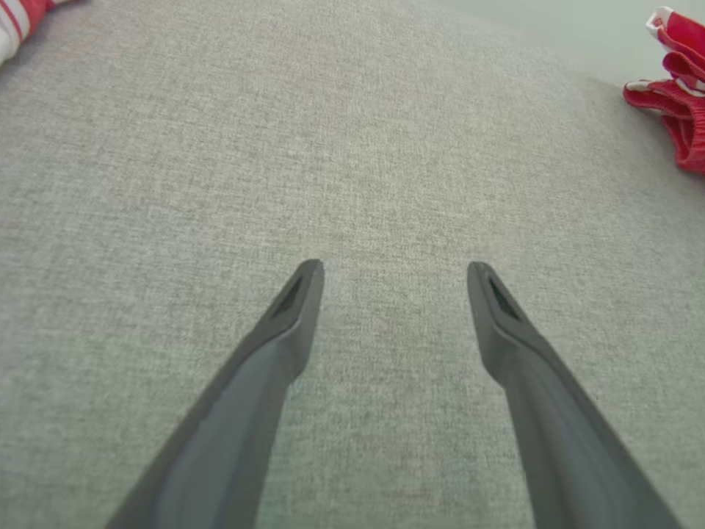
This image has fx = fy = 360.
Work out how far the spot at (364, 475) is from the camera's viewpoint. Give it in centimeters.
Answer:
10 centimeters.
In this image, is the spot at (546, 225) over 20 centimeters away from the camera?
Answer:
Nope.
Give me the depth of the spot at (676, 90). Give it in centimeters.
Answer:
23 centimeters.
